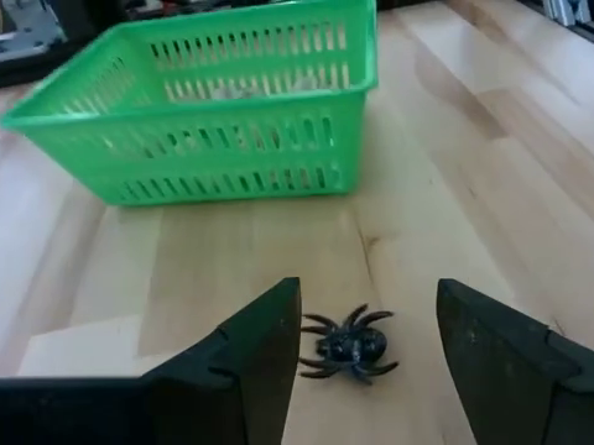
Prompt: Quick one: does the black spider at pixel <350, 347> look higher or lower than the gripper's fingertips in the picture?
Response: Lower

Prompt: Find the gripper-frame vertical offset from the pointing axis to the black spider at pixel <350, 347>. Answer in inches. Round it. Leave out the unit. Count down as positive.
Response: 1

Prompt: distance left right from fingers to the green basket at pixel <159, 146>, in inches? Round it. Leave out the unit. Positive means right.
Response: -3

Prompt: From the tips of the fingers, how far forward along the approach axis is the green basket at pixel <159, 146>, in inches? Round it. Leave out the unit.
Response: 3

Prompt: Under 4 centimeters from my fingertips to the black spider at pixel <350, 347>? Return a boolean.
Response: True

